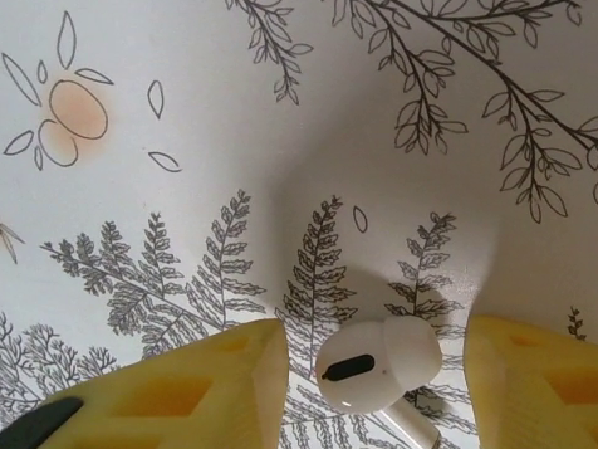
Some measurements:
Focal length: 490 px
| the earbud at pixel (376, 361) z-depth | 3 in. |
